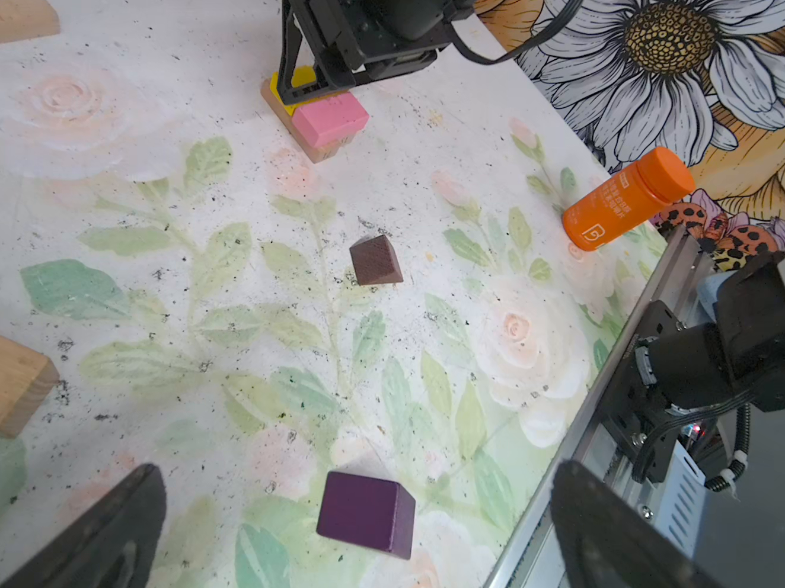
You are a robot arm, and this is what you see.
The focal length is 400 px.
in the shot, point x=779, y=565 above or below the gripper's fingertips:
below
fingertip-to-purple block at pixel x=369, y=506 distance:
13.3 centimeters
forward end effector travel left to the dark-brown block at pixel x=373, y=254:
20.5 centimeters
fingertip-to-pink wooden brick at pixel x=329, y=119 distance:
27.1 centimeters
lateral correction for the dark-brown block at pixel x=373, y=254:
right
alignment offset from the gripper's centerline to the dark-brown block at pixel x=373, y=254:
right 1.2 centimeters and down 4.2 centimeters
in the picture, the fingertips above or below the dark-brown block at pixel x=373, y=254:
below
